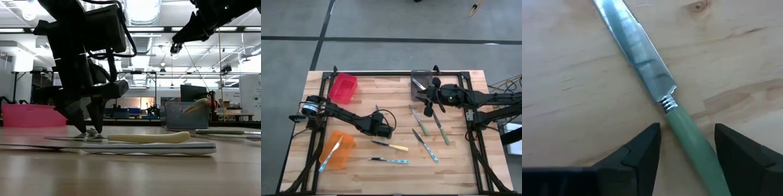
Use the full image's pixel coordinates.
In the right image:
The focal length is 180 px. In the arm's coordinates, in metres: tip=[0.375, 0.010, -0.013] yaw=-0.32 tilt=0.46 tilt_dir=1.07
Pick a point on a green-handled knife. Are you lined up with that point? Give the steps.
Green-handled knife: at (692, 142)
Spot straight below the gripper: (687, 130)
Gap right in the image: about 0.001 m
Gap up in the image: about -0.006 m
Image right, in the arm's axes = (cos(yaw), sin(yaw)) = (cos(-0.32), sin(-0.32)) = (0.949, -0.315)
Image up, in the arm's axes = (-sin(yaw), cos(yaw)) = (0.315, 0.949)
Move = gap right * image right + gap up * image up = 0.001 * (0.949, -0.315) + (-0.006) * (0.315, 0.949) = (-0.001, -0.006) m
Goal = tip + move = (0.375, 0.010) + (-0.001, -0.006) = (0.374, 0.004) m
Distance to move = sqrt((-0.001)^2 + (-0.006)^2) = 0.006 m
Lined up (within 0.02 m)? 0.006 < 0.02, so yes
